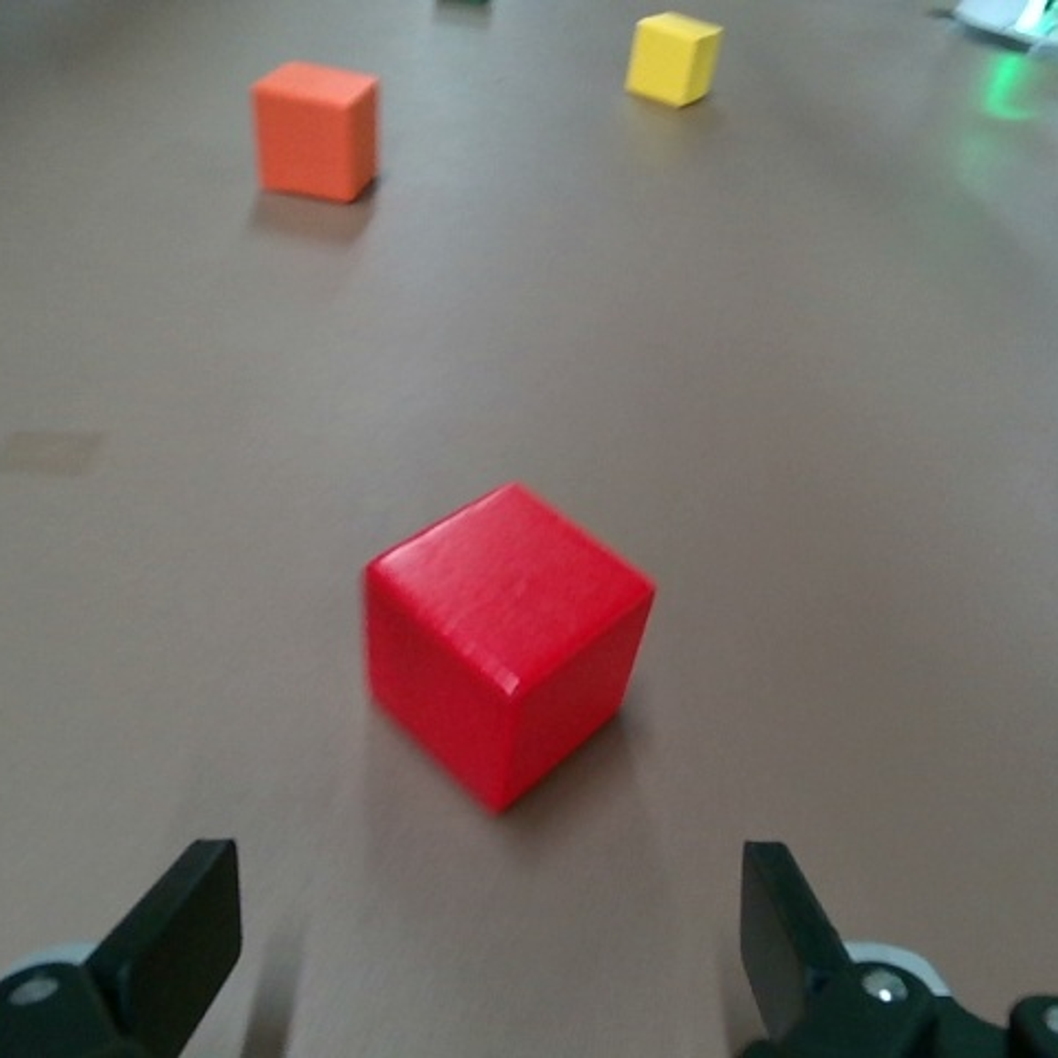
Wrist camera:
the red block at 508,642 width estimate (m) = 0.068
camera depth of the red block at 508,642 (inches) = 7.1
